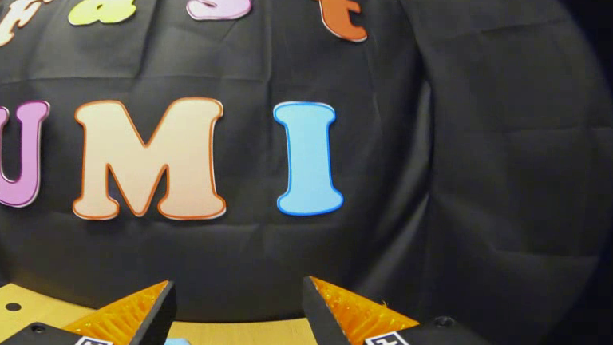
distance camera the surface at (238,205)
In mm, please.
approx. 546mm
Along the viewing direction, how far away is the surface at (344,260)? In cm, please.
approx. 65.4cm
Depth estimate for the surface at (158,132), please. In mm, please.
approx. 488mm
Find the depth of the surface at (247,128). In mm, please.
approx. 582mm
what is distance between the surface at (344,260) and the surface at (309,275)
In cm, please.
approx. 10.8cm
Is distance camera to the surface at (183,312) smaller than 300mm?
no
